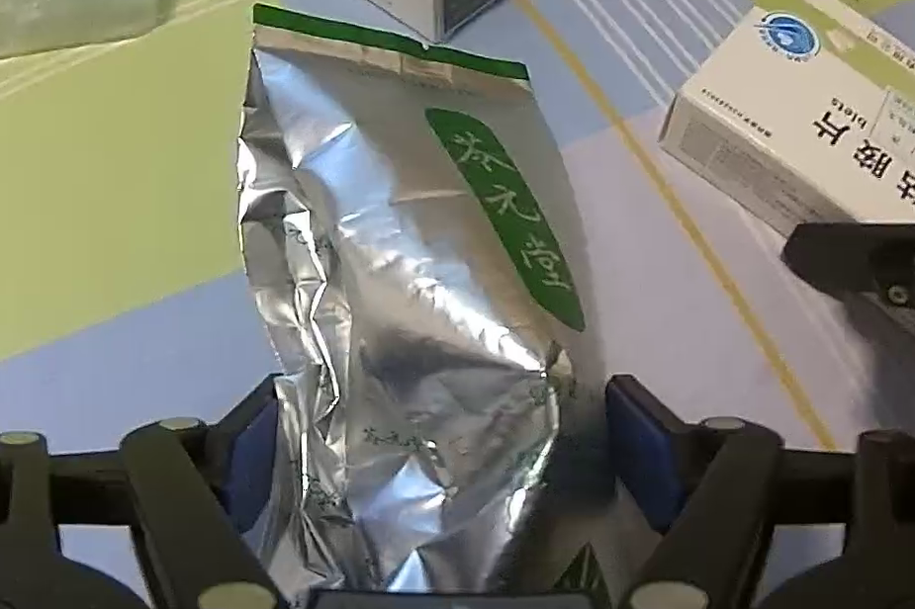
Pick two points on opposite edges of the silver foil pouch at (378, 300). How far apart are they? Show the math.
Physical size ≈ 6.4 cm
Edges: (258, 305), (582, 294)
Size in pixels = √((582 - 258)² + (305 - 294)²) = 324 px
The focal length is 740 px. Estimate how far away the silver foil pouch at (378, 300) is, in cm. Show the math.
Depth = focal length · physical size / size in pixels = 740 · 6.4 / 324 = 14.6 cm
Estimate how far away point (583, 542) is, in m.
0.122
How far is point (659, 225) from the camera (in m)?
0.192
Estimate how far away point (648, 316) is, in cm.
17.9
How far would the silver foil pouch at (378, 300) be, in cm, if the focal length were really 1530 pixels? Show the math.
Depth = focal length · physical size / size in pixels = 1530 · 6.4 / 324 = 30.2 cm
